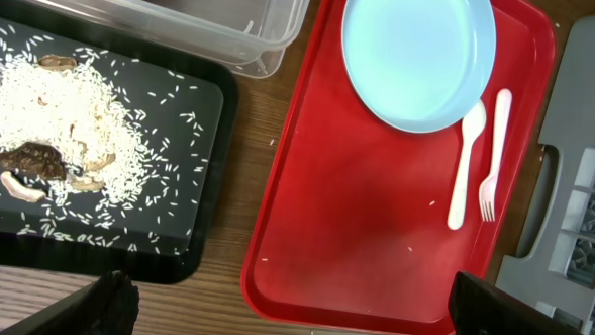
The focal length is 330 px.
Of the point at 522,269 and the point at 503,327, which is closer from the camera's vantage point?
the point at 503,327

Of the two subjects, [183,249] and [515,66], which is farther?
[515,66]

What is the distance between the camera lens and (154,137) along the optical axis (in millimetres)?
285

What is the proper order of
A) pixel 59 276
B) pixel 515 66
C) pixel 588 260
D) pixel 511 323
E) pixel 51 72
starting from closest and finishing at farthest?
pixel 511 323 < pixel 51 72 < pixel 59 276 < pixel 588 260 < pixel 515 66

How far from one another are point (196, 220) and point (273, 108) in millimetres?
128

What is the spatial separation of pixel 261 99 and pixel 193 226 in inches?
5.30

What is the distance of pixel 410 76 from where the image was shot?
35.4cm

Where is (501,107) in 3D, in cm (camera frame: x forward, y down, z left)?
(38.9, -7.0, -24.1)

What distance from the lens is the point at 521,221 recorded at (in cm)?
43.4

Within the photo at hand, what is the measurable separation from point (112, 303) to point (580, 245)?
18.33 inches

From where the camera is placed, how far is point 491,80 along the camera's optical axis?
38.9 cm

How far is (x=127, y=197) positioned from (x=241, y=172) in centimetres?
10.3

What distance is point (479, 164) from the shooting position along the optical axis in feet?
1.302

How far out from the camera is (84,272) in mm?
263

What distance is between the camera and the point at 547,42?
0.398 m

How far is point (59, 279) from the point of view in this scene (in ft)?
0.908

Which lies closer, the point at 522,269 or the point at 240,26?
the point at 240,26

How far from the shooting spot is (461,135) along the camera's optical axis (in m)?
0.384

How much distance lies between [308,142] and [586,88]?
345 millimetres

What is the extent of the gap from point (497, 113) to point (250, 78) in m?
0.294

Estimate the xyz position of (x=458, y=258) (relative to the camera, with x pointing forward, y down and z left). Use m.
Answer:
(0.405, 0.113, -0.199)

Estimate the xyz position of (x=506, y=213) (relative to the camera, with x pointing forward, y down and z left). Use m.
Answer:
(0.425, 0.059, -0.272)

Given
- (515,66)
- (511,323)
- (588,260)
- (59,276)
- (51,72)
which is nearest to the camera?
(511,323)
